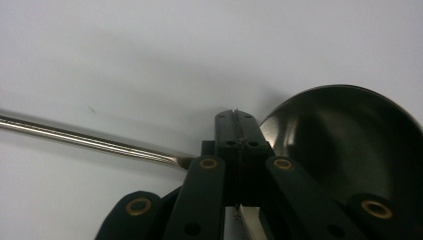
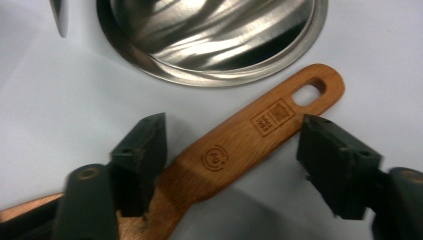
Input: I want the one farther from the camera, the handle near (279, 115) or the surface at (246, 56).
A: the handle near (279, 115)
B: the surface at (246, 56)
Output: B: the surface at (246, 56)
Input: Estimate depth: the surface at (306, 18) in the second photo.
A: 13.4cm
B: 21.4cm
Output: A: 13.4cm
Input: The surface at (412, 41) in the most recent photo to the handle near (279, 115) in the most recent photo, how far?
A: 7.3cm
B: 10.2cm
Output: B: 10.2cm
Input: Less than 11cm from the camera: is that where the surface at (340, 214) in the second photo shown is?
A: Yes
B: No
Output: A: Yes
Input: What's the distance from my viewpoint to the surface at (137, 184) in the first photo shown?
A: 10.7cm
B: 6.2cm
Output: A: 10.7cm
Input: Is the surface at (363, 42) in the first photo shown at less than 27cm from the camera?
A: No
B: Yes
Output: B: Yes
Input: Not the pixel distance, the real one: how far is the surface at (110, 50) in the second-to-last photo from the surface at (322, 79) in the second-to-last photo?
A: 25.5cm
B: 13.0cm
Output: B: 13.0cm
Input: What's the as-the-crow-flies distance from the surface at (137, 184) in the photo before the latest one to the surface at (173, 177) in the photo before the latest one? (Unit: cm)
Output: 2.5cm.
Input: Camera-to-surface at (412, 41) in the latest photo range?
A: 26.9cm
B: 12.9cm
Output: B: 12.9cm
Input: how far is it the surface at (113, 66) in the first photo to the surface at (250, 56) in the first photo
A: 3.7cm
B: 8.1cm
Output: B: 8.1cm
